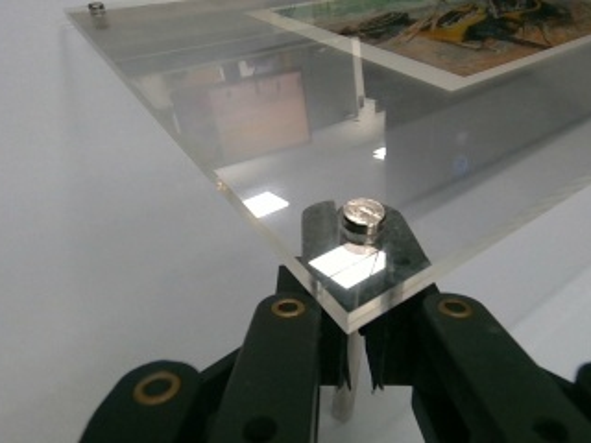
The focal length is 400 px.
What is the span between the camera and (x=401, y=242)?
88mm

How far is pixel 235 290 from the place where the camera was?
0.444ft

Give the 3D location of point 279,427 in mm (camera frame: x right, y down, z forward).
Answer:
(-2, 25, 49)

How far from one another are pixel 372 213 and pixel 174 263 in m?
0.08

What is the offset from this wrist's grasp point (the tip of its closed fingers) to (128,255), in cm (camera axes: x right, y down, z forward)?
(-7.0, 0.4, 2.6)

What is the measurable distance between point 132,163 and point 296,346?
0.13 metres

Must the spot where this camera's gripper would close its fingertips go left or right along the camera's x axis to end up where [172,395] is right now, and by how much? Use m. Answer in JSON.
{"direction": "left", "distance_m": 0.030}

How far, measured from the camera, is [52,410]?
10.8cm

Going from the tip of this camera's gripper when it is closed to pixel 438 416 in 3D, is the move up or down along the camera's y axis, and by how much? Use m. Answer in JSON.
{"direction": "down", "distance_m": 0.025}

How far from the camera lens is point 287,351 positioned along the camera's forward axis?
0.205 feet

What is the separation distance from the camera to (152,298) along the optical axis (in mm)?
131

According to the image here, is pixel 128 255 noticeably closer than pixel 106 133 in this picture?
Yes

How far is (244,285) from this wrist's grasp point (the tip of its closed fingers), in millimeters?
41

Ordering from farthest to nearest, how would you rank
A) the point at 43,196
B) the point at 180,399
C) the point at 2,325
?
the point at 43,196 > the point at 2,325 > the point at 180,399

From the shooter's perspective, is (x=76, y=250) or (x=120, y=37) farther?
(x=120, y=37)

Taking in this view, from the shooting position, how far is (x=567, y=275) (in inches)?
5.98

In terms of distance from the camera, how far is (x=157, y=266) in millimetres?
138

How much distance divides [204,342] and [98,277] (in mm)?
42

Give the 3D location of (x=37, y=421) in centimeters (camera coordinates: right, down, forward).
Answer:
(-6.7, 5.3, 10.6)

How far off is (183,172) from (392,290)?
0.381 ft

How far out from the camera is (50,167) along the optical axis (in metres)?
0.16

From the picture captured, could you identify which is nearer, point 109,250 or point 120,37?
point 109,250

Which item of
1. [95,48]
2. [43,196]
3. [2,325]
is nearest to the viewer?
[2,325]

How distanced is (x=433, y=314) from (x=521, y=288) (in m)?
0.10

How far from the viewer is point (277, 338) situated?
0.07 metres

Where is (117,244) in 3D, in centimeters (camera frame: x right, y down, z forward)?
(-6.2, 0.8, 14.2)

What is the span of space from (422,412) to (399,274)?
0.03 m
